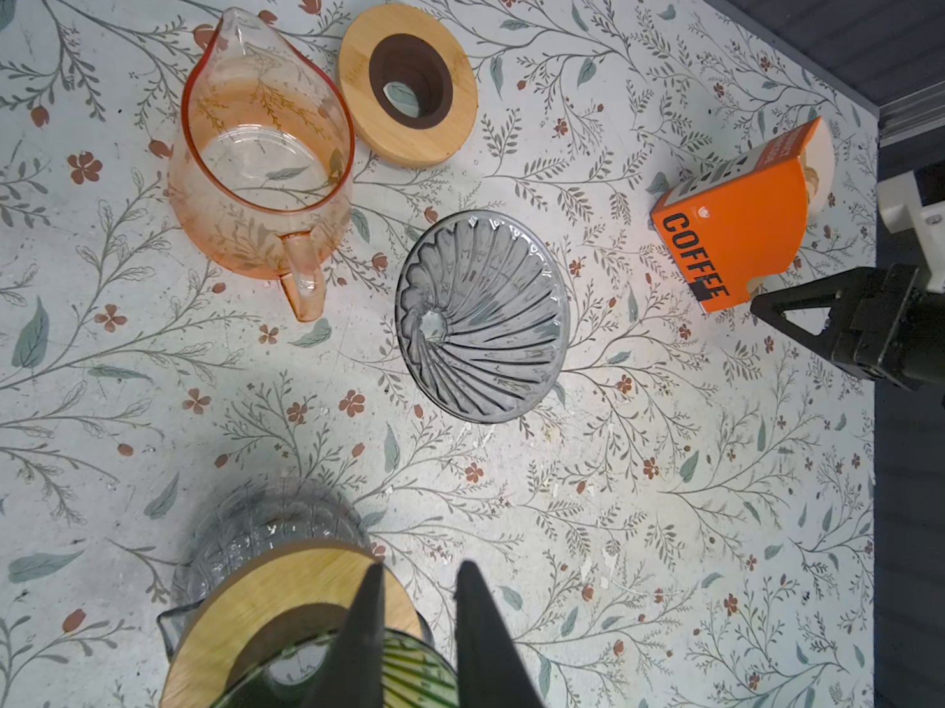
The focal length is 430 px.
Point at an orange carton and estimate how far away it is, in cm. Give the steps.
Position in the image: (732, 216)
Opposite edges: (733, 159), (786, 269)
Size in the image = sqrt((786 - 733)^2 + (269 - 159)^2) = 122 px
Actual size: about 9.3 cm
Depth = focal length * actual size / size in the image = 430 * 9.3 / 122 = 32.8 cm
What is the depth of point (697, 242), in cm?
38.3
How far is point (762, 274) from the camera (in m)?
0.359
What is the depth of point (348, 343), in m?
0.291
